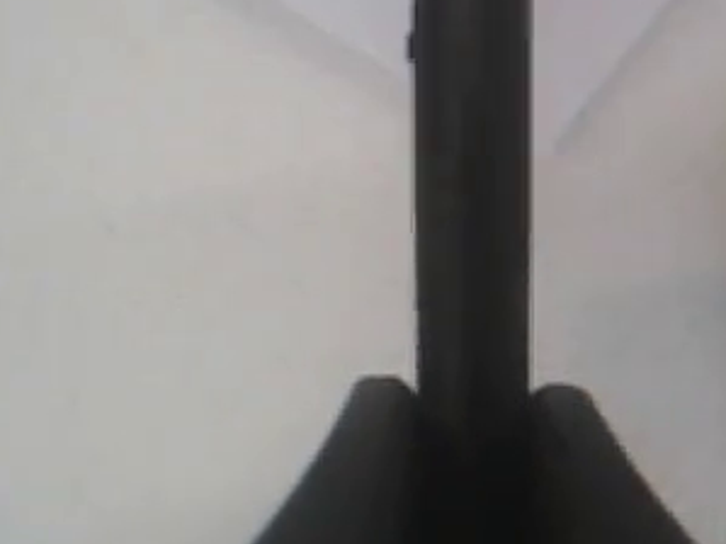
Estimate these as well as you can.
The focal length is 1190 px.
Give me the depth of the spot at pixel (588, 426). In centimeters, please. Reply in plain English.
10.8 cm or so.
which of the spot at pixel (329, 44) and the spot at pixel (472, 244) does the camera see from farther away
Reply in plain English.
That's the spot at pixel (329, 44).
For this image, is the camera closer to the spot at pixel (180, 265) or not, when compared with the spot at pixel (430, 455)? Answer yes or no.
no
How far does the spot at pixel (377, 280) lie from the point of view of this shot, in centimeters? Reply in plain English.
19.8 cm or so.
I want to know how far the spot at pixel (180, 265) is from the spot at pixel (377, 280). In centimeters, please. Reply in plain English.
Estimated: 3.2 cm.
